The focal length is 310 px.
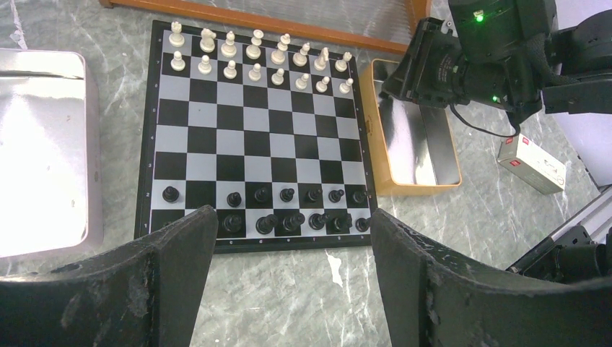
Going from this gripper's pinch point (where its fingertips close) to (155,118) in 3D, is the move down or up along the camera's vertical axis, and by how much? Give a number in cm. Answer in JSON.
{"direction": "up", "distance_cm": 8.0}

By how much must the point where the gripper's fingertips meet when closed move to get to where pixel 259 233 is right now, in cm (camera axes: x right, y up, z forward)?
(-4.4, -4.6, 19.3)

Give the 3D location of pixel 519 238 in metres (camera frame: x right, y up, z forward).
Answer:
(0.349, -0.102, 0.501)

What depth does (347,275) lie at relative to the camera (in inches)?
14.97

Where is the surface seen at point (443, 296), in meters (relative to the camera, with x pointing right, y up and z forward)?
(0.031, -0.027, 0.070)

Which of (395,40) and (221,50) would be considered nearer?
(221,50)

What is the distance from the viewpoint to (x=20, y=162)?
0.986 feet

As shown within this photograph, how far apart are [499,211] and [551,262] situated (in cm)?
11.1

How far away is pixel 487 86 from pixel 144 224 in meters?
0.366

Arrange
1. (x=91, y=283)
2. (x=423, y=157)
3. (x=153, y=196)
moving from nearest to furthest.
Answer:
1. (x=91, y=283)
2. (x=153, y=196)
3. (x=423, y=157)

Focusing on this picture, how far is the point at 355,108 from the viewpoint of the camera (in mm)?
445

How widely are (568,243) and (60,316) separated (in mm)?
683

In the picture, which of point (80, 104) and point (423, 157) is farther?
point (423, 157)

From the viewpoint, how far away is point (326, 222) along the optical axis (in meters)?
0.374

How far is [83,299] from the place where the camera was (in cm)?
6.1

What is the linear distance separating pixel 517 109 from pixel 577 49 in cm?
6.2

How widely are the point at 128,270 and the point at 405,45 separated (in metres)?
0.545

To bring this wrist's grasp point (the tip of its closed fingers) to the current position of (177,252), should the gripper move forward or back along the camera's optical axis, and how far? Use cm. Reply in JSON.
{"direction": "back", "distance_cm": 4.5}

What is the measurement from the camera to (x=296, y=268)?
36.2cm

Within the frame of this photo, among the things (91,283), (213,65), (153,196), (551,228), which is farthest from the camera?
(551,228)

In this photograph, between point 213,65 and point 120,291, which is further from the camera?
point 213,65

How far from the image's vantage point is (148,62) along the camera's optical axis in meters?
0.377

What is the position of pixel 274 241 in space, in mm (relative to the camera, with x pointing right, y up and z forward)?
(-34, -73, 346)

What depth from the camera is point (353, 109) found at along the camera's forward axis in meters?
0.443

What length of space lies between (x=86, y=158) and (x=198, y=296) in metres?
0.225

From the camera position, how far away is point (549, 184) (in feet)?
1.742

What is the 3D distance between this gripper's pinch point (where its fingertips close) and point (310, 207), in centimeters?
22.6
